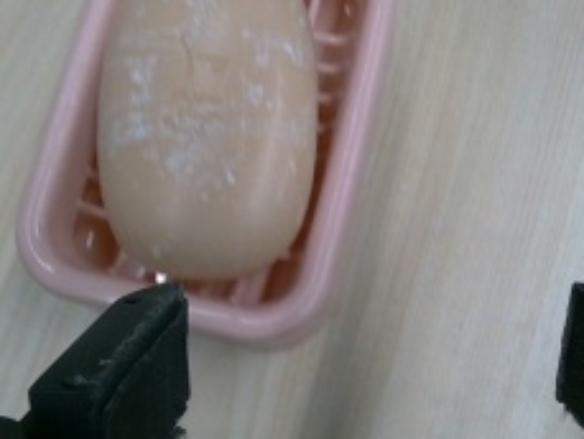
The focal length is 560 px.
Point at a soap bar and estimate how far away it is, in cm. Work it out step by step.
Position in the image: (207, 111)
Edges: (98, 128), (314, 128)
Size in pixels = 314 - 98 = 216 px
True size ~ 5.6 cm
Depth = focal length * true size / size in pixels = 560 * 5.6 / 216 = 14.5 cm
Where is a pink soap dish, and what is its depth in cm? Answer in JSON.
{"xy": [263, 307], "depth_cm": 14.1}
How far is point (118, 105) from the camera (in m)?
0.140
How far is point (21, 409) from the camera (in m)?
0.169
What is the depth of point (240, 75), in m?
0.138
